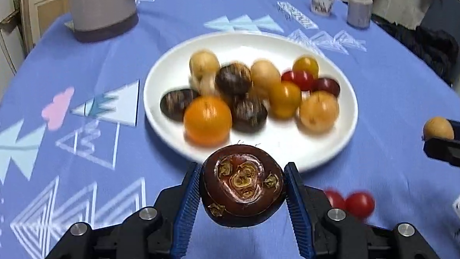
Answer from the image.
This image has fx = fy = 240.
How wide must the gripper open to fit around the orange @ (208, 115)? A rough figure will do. approximately 5 centimeters
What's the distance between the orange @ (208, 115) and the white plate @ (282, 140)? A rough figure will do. approximately 9 centimeters
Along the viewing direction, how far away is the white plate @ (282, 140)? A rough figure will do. approximately 25 centimeters
